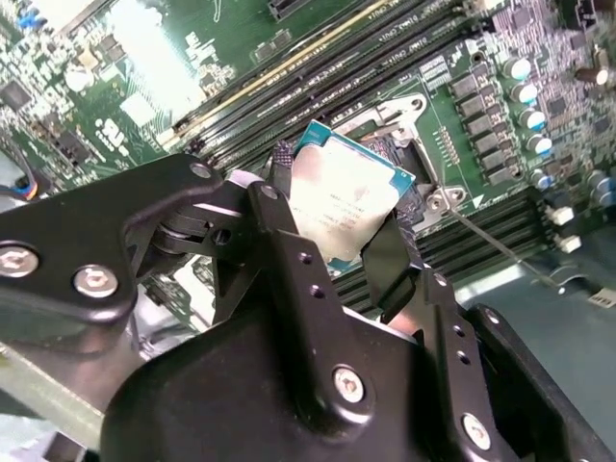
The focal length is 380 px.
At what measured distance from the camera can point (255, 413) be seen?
5.8cm

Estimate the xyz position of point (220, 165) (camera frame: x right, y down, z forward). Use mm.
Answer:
(-43, -32, 193)

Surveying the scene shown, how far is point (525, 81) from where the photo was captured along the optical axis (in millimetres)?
175

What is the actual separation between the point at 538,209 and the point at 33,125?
25.8cm

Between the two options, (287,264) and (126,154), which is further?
(126,154)

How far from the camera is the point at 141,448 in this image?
0.047 m

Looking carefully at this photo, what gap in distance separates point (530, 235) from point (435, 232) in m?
0.054

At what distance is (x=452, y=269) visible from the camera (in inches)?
9.01

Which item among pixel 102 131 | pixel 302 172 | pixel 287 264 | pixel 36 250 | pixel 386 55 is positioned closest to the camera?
pixel 36 250

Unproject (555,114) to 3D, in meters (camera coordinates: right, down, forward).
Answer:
(0.121, -0.056, 0.183)

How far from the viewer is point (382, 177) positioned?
14.3 centimetres

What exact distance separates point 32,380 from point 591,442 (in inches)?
4.23

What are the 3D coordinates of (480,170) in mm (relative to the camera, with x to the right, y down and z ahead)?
(91, -30, 198)

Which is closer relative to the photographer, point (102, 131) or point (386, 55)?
point (386, 55)

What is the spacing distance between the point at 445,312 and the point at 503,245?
0.144 m

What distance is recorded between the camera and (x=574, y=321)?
0.188 metres

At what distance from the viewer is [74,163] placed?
195 millimetres

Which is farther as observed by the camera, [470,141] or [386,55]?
[470,141]

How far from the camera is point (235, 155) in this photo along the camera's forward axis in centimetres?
19.1

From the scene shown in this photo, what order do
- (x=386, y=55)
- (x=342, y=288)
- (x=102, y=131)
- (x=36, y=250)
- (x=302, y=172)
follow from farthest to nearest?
1. (x=342, y=288)
2. (x=102, y=131)
3. (x=386, y=55)
4. (x=302, y=172)
5. (x=36, y=250)

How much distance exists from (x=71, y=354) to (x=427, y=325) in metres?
0.077

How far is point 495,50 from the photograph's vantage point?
169 mm

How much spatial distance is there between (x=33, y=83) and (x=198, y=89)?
3.04 inches
